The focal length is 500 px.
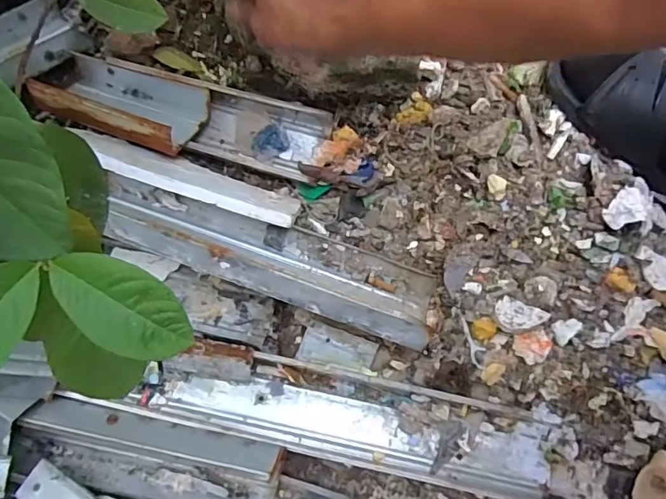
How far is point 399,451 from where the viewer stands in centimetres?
47.9

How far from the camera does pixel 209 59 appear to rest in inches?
23.10

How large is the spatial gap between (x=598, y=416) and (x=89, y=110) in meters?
0.595

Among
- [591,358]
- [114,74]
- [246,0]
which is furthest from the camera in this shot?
[114,74]

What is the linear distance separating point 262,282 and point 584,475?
1.181ft

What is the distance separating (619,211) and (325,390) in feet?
1.166

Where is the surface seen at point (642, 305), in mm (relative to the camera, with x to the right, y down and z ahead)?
(317, 58, 515)

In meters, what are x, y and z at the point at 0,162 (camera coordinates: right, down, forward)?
(-0.113, -0.030, 0.170)

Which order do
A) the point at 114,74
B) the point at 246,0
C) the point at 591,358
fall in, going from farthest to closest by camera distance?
the point at 114,74
the point at 591,358
the point at 246,0

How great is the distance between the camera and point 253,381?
503mm

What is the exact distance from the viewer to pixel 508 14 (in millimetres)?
308

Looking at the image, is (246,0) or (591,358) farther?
(591,358)

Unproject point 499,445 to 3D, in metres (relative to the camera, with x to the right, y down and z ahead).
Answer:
(0.161, 0.189, 0.485)

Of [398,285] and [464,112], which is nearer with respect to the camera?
[398,285]

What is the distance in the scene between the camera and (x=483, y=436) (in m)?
0.486

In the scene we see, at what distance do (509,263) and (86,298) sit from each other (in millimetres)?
450

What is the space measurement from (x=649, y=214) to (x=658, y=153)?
63mm

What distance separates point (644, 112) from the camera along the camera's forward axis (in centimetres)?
50.8

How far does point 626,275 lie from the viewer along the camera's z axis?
0.526 meters

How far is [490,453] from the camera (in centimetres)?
47.9

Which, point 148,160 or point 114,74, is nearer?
point 148,160

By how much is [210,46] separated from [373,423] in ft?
1.523

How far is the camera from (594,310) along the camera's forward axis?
530 millimetres
